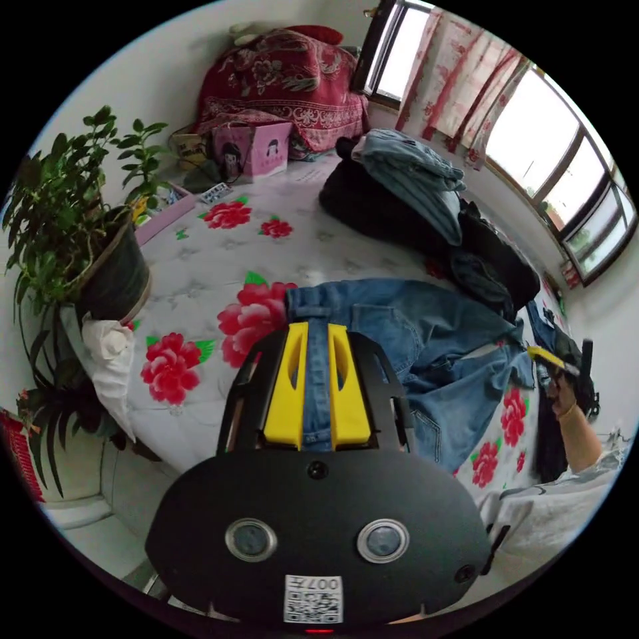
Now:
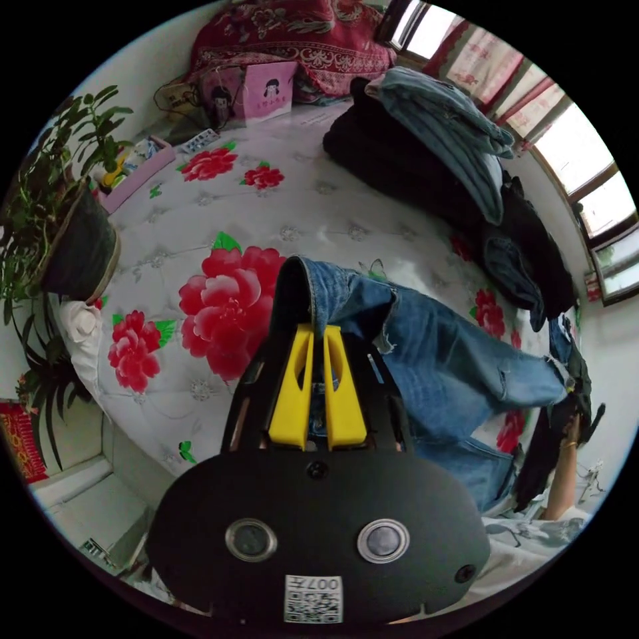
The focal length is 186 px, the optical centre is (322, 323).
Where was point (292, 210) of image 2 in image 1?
[303, 254]
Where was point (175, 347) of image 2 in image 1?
[215, 362]
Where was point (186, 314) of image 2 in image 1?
[225, 334]
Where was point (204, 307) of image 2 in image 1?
[242, 328]
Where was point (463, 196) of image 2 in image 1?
[429, 229]
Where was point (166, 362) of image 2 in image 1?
[206, 376]
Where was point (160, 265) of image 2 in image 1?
[197, 295]
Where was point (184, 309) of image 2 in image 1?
[223, 331]
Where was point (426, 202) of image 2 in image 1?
[402, 238]
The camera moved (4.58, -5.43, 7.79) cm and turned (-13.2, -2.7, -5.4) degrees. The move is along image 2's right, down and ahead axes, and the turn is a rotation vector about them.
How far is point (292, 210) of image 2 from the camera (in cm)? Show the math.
In image 1: (303, 254)
Lens distortion: too large to triangulate
Depth ≈ 29.4 cm
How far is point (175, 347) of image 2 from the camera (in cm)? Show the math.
In image 1: (215, 362)
Lens distortion: too large to triangulate
Depth ≈ 22.6 cm
